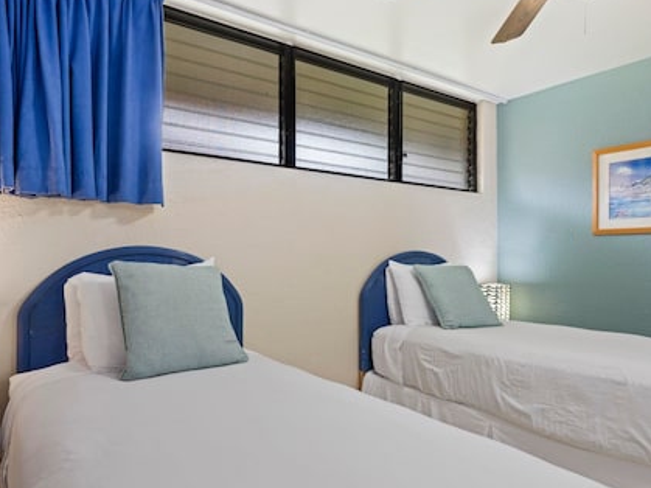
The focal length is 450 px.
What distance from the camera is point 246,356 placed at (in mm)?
1801

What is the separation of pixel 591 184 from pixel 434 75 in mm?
1331

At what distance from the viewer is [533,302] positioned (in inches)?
141

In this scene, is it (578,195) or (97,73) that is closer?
(97,73)

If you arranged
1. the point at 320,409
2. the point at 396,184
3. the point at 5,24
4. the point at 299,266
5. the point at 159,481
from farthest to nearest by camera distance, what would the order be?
1. the point at 396,184
2. the point at 299,266
3. the point at 5,24
4. the point at 320,409
5. the point at 159,481

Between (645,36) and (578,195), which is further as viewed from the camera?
(578,195)

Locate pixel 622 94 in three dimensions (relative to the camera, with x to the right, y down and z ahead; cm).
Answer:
(195, -98, 316)

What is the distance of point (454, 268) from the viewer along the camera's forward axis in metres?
3.06

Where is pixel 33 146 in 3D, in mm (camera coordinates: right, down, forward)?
(-1144, -379, 1709)

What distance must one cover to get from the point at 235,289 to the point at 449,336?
3.98ft

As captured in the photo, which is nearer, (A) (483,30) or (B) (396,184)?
(A) (483,30)

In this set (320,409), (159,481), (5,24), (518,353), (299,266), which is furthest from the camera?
(299,266)

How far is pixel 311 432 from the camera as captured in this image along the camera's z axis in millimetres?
1068

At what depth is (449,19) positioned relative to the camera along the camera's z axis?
255 cm

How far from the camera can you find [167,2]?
2.29 meters

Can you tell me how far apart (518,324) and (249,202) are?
194 cm

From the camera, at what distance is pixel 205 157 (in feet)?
7.51

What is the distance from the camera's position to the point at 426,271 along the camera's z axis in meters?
2.94

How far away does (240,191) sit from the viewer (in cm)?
239

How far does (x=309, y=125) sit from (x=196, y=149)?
0.81 meters

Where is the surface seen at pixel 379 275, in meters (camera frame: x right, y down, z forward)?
(0.35, 0.21, 2.98)

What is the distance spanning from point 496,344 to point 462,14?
1.74 m

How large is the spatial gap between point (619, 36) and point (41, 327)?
337 cm
